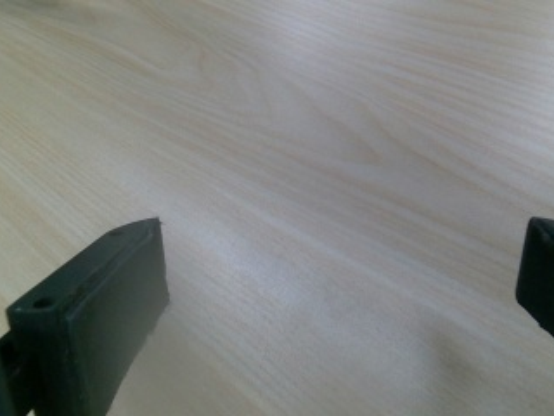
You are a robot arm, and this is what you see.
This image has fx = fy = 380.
Question: camera to the spot at pixel (295,222) distance pls
Answer: 0.150 m.

Question: camera to the spot at pixel (444,364) distance pls
Answer: 0.116 m.

Question: camera to the spot at pixel (215,97) distance pls
Answer: 0.193 m.

Question: camera to the spot at pixel (471,153) distance pls
Answer: 0.158 m.

Question: camera to the spot at pixel (260,297) distance pls
Answer: 0.135 m.

Question: camera to the spot at pixel (120,59) distance pls
Answer: 0.218 m.

